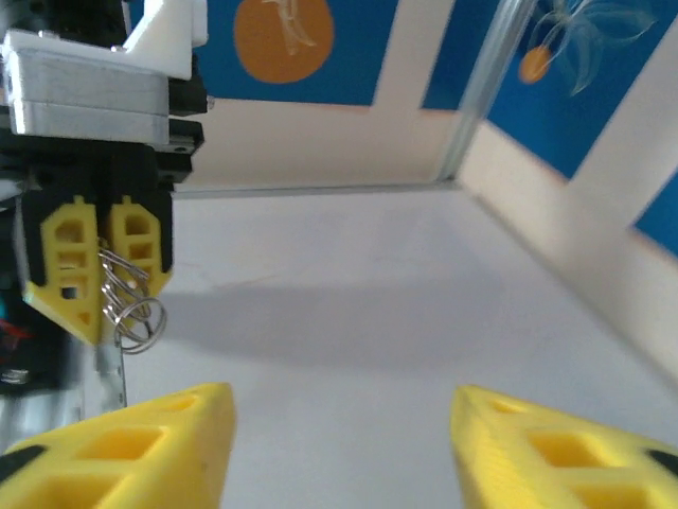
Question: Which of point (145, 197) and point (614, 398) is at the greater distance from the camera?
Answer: point (614, 398)

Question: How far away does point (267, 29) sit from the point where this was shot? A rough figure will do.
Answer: about 639 mm

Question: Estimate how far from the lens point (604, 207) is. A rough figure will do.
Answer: about 659 mm

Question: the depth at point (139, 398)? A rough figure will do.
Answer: about 404 mm

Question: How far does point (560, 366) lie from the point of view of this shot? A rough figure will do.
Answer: about 557 mm

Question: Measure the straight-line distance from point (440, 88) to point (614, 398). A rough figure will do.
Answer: about 616 mm

